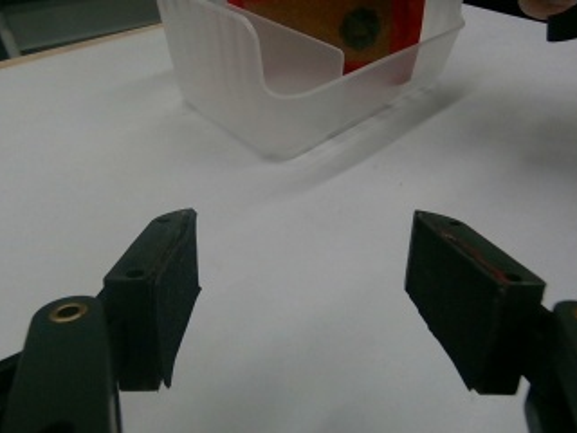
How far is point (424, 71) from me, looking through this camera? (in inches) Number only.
13.2
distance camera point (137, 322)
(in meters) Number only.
0.069
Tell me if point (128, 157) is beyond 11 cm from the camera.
yep
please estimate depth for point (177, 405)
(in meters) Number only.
0.153
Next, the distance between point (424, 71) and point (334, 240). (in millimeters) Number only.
199
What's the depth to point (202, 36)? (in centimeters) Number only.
24.3
